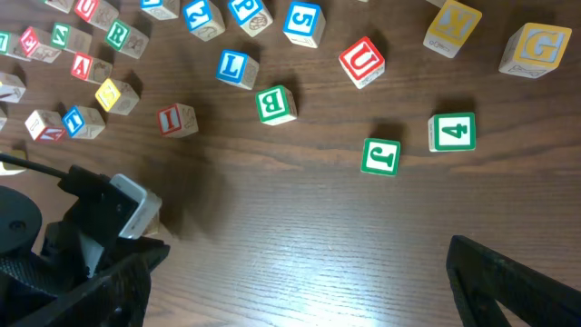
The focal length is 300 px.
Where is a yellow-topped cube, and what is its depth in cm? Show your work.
Pixel: (457, 19)
Opposite edges: (436, 18), (466, 37)
Span in the image = √((466 − 436)² + (37 − 18)²) = 36 px
Actual span ≈ 2.9 cm
Depth = focal length × actual span ÷ span in the image = 300 × 2.9 ÷ 36 = 24.2 cm
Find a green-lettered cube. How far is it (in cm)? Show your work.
Pixel: (450, 126)
Opposite edges: (451, 114), (453, 150)
Span in the image = √((453 − 451)² + (150 − 114)²) = 36 px
Actual span ≈ 3.0 cm
Depth = focal length × actual span ÷ span in the image = 300 × 3.0 ÷ 36 = 25.0 cm
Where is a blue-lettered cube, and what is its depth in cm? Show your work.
Pixel: (237, 72)
Opposite edges: (218, 64), (256, 74)
Span in the image = √((256 − 218)² + (74 − 64)²) = 39 px
Actual span ≈ 4.0 cm
Depth = focal length × actual span ÷ span in the image = 300 × 4.0 ÷ 39 = 30.8 cm
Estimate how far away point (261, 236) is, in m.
0.32
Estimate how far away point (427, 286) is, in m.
0.27
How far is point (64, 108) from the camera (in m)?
0.41
